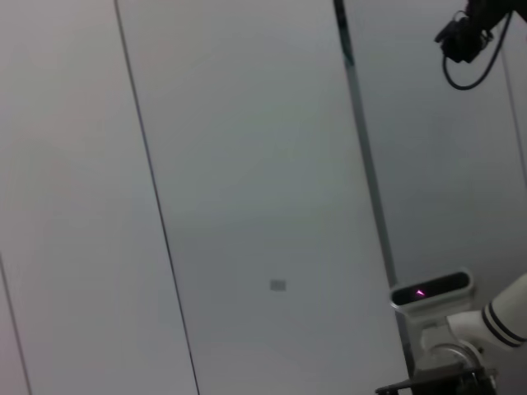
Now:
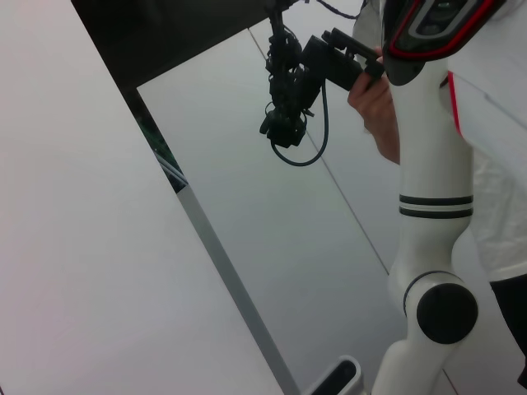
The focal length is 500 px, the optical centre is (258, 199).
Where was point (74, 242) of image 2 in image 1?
[235, 102]
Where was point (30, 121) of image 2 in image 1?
out of view
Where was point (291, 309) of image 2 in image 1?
[411, 218]
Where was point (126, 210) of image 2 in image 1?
[287, 83]
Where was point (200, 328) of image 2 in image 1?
[324, 210]
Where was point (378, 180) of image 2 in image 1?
out of view
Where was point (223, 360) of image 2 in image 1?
[337, 244]
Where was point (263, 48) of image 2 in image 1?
out of view
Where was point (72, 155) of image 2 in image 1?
[251, 17]
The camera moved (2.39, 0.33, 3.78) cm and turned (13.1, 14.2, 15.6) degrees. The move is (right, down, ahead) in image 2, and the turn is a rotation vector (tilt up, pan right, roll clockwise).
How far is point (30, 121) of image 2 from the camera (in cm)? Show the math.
Same point in image 1: out of view, so can't triangulate
Estimated depth ≈ 81.5 cm
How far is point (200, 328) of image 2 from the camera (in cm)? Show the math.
Same point in image 1: (324, 210)
Lens distortion: small
With the camera's turn undone = (324, 210) rotated by (-13.1, -14.2, -15.6) degrees = (217, 324)
Parallax in x = 217 - 200 = 17 px
Pixels from centre = 217 - 258 = -41 px
Depth = (focal length * move right - pixels from centre * move ahead) / parallax = (500 * 2.39 - (-41) * 3.78) / 17 = (1195 - (-154.98)) / 17 = 1349.98 / 17 = 79.4 cm
